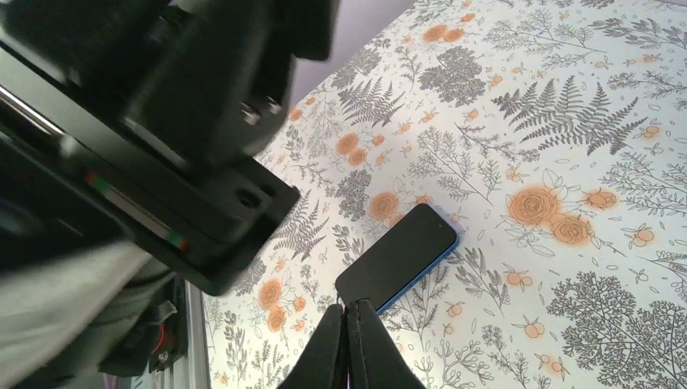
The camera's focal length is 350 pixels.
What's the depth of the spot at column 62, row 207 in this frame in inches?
The image puts the spot at column 62, row 207 at a depth of 3.7in.
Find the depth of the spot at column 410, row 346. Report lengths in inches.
The distance from the camera to the spot at column 410, row 346 comes out to 13.3in.
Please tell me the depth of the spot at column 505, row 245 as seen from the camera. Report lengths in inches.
The camera sees the spot at column 505, row 245 at a depth of 13.3in.
